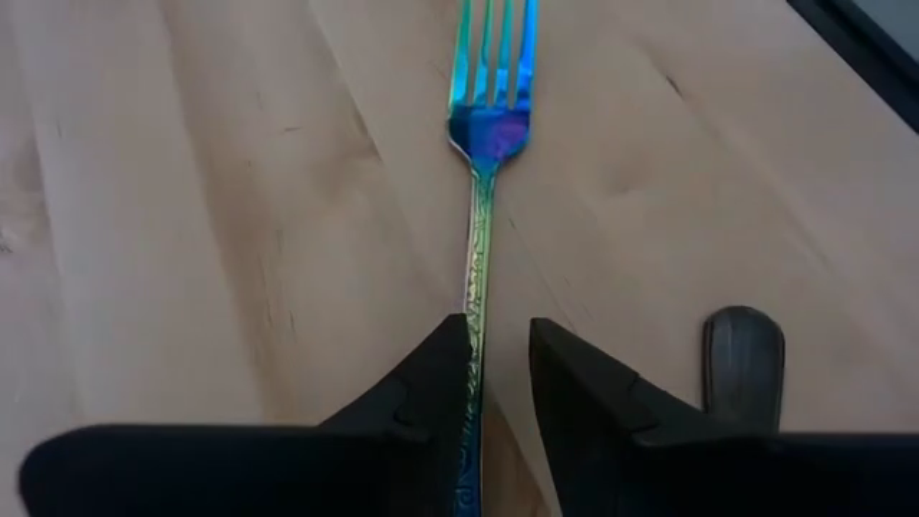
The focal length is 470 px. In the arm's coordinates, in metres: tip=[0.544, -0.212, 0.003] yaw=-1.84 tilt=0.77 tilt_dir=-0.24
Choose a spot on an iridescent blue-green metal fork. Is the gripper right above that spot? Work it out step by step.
Iridescent blue-green metal fork: pixel (486, 216)
Spot straight below the gripper: (505, 344)
Offset right in the image ≈ -0.004 m
Offset up in the image ≈ 0.029 m
Image right, in the arm's axes = (cos(yaw), sin(yaw)) = (cos(-1.84), sin(-1.84)) = (-0.266, -0.964)
Image up, in the arm's axes = (-sin(yaw), cos(yaw)) = (0.964, -0.266)
Move = offset right × image right + offset up × image up = -0.004 × (-0.266, -0.964) + 0.029 × (0.964, -0.266) = (0.029, -0.004) m
New position = tip + move = (0.544, -0.212) + (0.029, -0.004) = (0.573, -0.216) m
Distance to move = √(0.029² + (-0.004)²) = 0.029 m
Lined up (within 0.02 m)? 0.029 ≥ 0.02, so no
